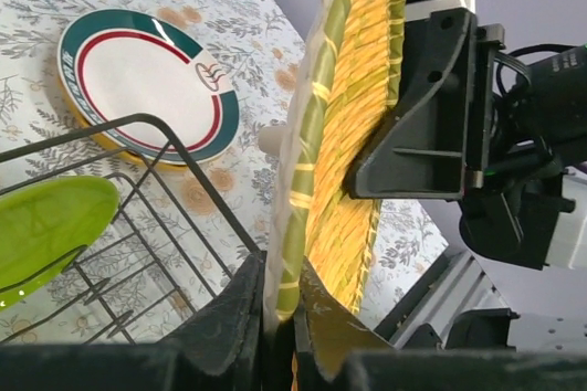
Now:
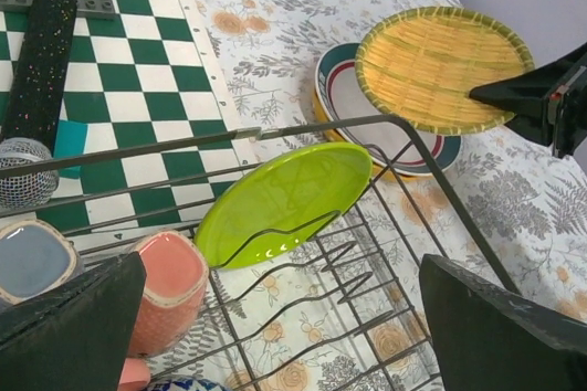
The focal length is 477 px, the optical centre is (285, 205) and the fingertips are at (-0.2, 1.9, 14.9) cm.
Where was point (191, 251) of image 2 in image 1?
out of view
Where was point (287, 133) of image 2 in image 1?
[0, 159]
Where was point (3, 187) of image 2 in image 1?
out of view
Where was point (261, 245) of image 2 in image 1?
out of view
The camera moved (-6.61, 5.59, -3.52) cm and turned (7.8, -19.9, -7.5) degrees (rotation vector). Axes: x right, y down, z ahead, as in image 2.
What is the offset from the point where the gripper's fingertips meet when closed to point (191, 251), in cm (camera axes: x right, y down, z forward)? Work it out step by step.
In image 1: out of view, so can't triangulate
Depth by eye ≈ 27.7 cm
Right of the camera = (x - centre x) * depth / focal length = (191 - 285) * 27.7 / 477 = -5.5 cm
Down from the camera = (y - centre y) * depth / focal length = (251 - 205) * 27.7 / 477 = 2.7 cm
Offset = (right, down, depth) - fingertips = (-5.5, 2.7, 27.7) - (-0.2, 1.9, 14.9) = (-5.3, 0.8, 12.8) cm
Would closing now pinch that exact spot? no
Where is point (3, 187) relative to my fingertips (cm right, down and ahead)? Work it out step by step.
In image 1: out of view, so can't triangulate
Depth by eye ≈ 32.5 cm
Right of the camera ≈ -19.4 cm
Down from the camera ≈ -1.2 cm
Offset = (right, down, depth) - fingertips = (-19.4, -1.2, 32.5) - (-0.2, 1.9, 14.9) = (-19.2, -3.1, 17.6) cm
Would closing now pinch that exact spot? no
